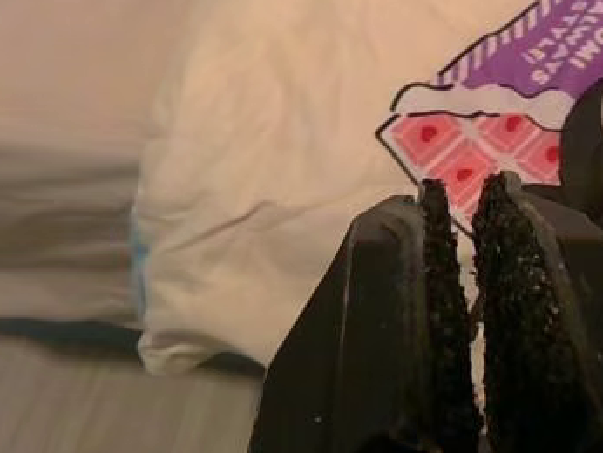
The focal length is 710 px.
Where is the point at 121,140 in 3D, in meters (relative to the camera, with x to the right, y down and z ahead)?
(-0.106, -0.052, 0.430)

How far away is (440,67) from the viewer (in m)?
0.354

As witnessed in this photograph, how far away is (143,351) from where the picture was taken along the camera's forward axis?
0.421m

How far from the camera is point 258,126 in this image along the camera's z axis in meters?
0.363

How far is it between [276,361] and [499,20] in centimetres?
33.1

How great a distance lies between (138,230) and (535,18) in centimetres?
24.0

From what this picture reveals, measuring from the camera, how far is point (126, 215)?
1.513ft

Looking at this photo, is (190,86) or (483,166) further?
(190,86)

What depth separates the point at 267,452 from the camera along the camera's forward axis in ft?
0.212

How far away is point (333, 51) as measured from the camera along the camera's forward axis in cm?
37.1

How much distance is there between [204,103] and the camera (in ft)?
1.235

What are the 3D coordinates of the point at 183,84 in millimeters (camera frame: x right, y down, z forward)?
(-64, -77, 387)

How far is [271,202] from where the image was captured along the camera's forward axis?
1.153 ft

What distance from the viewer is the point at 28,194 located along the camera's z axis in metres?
0.476

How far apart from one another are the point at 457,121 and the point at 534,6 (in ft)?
0.273

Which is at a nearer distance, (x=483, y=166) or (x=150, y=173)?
(x=483, y=166)

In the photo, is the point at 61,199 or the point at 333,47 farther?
the point at 61,199

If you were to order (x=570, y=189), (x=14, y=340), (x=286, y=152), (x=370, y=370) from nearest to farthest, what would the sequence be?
(x=370, y=370), (x=570, y=189), (x=286, y=152), (x=14, y=340)

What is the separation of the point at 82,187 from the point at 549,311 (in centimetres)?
41.8

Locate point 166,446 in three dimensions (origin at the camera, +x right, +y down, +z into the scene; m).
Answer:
(-0.138, 0.227, 0.780)

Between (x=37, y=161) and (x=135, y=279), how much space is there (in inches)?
4.36

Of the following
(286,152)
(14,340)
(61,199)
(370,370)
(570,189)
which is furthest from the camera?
(14,340)
